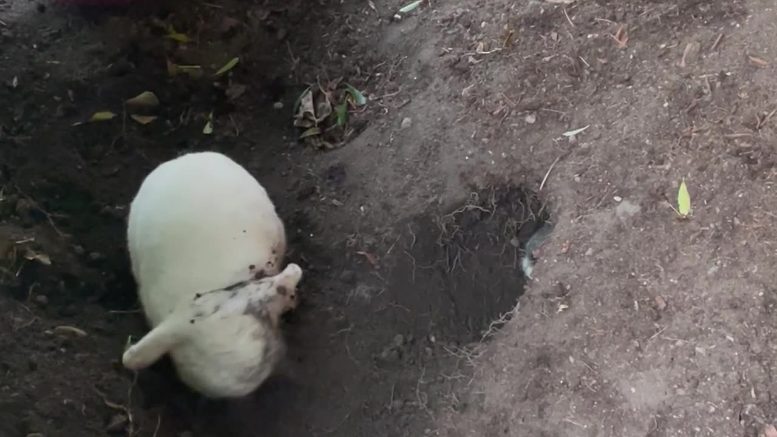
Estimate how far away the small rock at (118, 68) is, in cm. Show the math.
Edges: (108, 73), (132, 63)
True size ≈ 8.5 cm
Apparent size = √((132 - 108)² + (73 - 63)²) = 26 px
Focal length ≈ 680 px
Depth = focal length × true size / apparent size = 680 × 8.5 / 26 = 222.3 cm
